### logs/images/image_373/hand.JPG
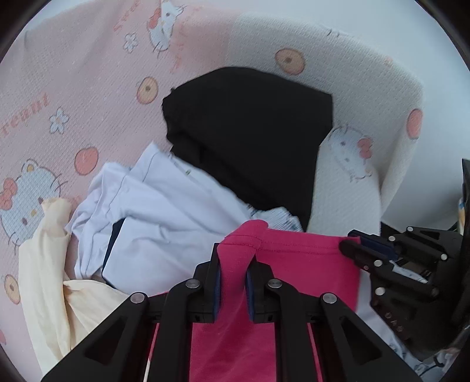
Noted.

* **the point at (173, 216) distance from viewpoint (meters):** 0.189
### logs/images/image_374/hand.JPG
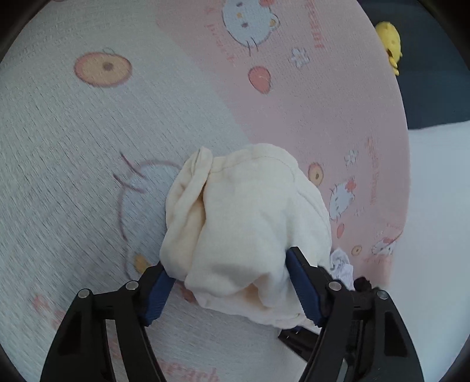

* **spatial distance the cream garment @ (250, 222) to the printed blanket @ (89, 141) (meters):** 0.131
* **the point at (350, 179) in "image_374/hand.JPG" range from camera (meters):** 0.466
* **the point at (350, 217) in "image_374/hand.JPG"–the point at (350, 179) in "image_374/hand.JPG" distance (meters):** 0.182
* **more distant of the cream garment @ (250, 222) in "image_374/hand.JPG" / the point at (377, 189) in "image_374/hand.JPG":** point at (377, 189) in "image_374/hand.JPG"
